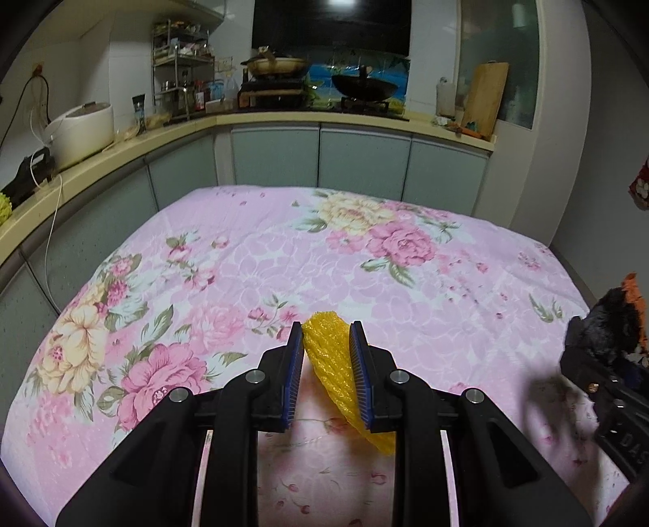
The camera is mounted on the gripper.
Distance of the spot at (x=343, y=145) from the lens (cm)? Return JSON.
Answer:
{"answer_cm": 88}
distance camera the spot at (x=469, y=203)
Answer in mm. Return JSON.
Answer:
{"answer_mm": 991}
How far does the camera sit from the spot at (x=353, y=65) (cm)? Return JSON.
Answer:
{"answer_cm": 106}
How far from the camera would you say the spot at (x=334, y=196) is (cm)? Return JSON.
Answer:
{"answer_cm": 35}
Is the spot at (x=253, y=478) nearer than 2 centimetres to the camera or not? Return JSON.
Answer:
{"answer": false}
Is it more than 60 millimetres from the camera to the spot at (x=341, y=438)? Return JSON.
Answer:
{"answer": true}
